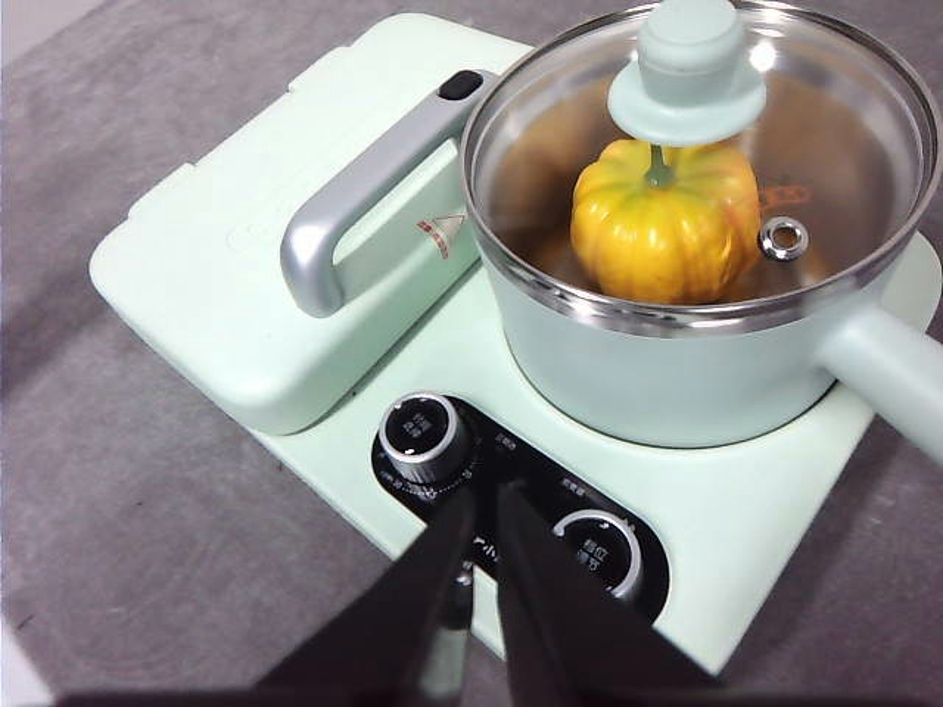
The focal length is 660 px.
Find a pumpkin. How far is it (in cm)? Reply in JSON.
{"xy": [666, 217], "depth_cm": 26.8}
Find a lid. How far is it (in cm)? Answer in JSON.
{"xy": [840, 148], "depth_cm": 25.6}
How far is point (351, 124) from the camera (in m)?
0.373
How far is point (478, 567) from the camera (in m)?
0.252
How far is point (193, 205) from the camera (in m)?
0.357
